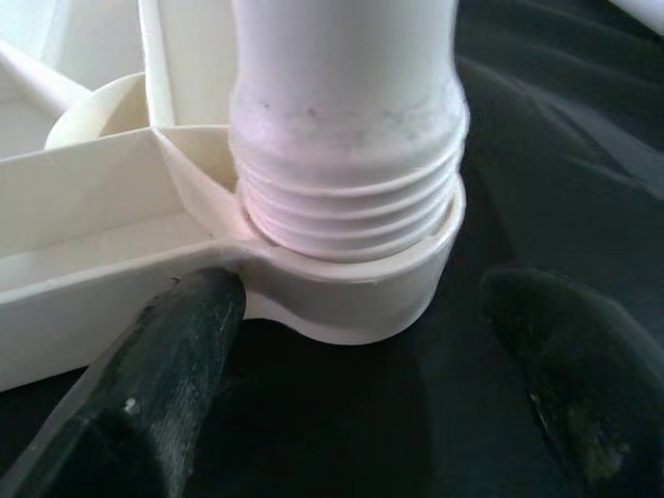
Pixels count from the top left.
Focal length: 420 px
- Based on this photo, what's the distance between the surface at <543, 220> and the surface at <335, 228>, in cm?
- Approx. 10.0 cm
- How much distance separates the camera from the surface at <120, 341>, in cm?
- Approx. 6.6 cm
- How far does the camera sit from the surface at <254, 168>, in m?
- Approx. 0.076 m
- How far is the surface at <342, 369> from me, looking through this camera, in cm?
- Approx. 10.9 cm
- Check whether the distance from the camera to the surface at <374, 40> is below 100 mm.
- Yes
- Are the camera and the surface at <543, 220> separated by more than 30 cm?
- No
